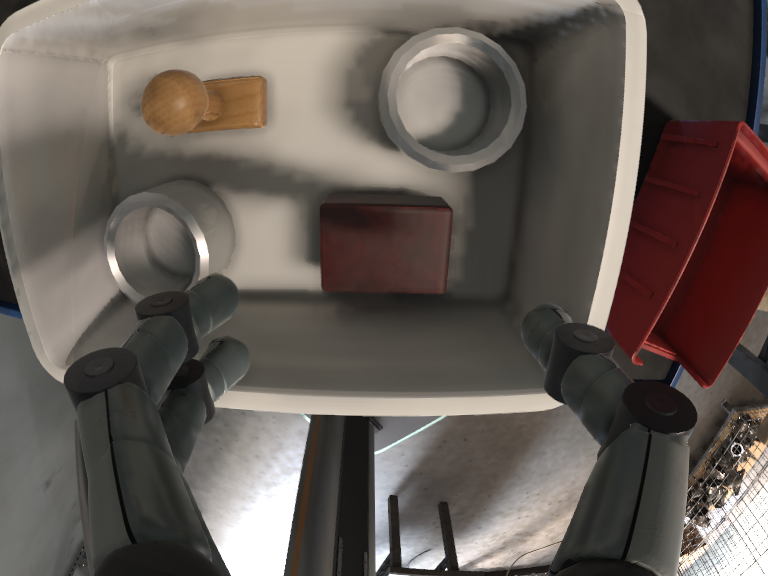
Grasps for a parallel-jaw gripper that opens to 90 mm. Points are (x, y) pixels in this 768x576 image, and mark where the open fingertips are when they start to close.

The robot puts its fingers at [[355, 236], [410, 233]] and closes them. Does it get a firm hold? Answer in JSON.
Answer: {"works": false, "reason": "too_narrow"}

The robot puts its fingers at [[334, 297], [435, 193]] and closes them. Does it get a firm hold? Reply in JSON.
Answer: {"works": false, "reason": "blocked"}

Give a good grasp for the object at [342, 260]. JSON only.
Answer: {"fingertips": [[309, 228], [455, 243]]}

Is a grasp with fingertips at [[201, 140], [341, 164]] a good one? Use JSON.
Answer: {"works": false, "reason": "finger_hits_object"}

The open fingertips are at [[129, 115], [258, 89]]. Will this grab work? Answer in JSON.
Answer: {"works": true}

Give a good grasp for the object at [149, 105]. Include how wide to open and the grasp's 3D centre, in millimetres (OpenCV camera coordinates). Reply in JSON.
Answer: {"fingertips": [[181, 156], [199, 53]], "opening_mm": 53, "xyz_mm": [-95, -90, 164]}

